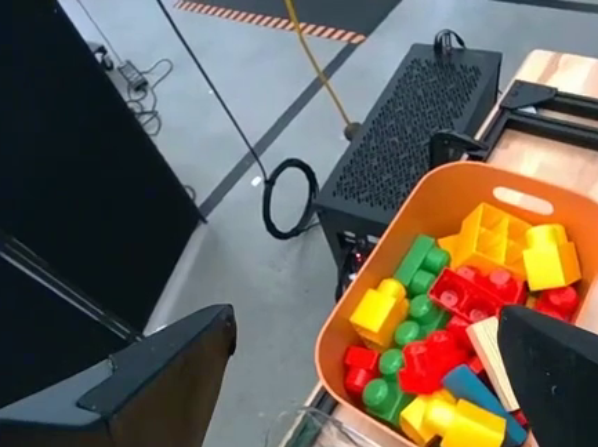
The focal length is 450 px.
**Question:** Test: the yellow studded block at pixel [550, 253] width greater than 10 cm?
**Answer:** No.

**Question:** Between the yellow studded block at pixel [550, 253] and the green block at pixel [384, 399], how far is it? Give it in cm. A rough figure will do. Tell me briefly.
**Answer:** 20 cm or so.

**Question:** How far back from the lens is the green block at pixel [384, 399]? Give it in cm. A rough figure will do. Tell me briefly.
**Answer:** Roughly 39 cm.

